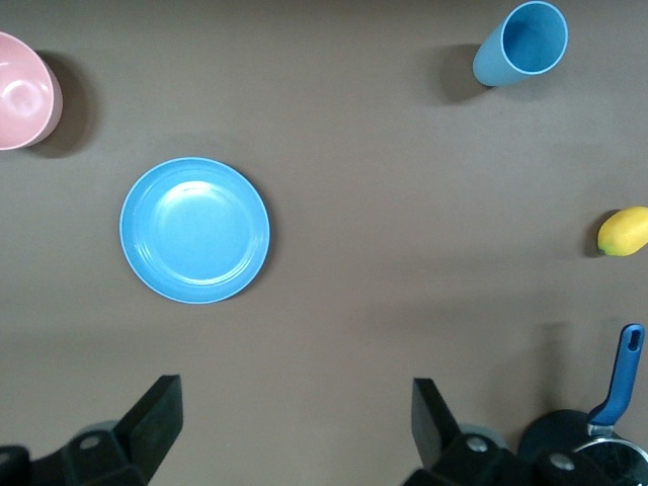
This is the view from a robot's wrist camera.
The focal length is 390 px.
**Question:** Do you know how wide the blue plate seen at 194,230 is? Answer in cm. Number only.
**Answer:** 19.9

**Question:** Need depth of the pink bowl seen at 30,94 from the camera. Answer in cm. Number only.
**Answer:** 49.6

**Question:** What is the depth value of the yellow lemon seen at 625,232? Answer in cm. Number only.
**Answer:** 52.9

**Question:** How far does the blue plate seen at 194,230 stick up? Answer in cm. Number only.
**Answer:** 1.6

